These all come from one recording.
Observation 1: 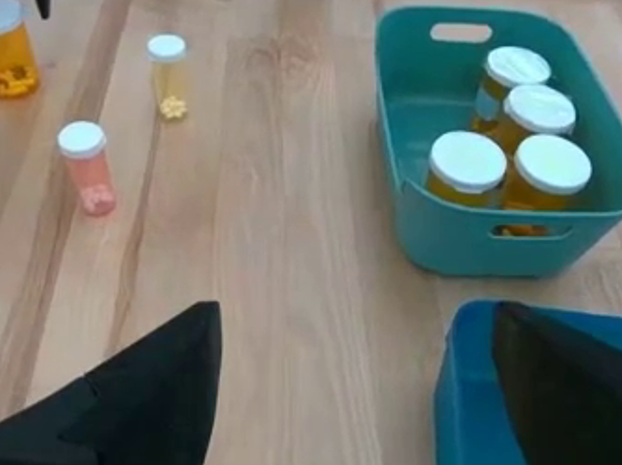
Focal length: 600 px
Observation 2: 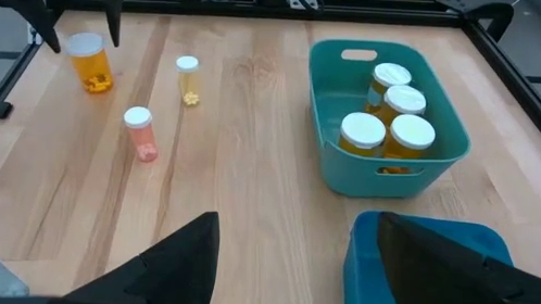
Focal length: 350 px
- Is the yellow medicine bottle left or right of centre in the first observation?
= right
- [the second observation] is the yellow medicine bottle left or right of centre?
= right
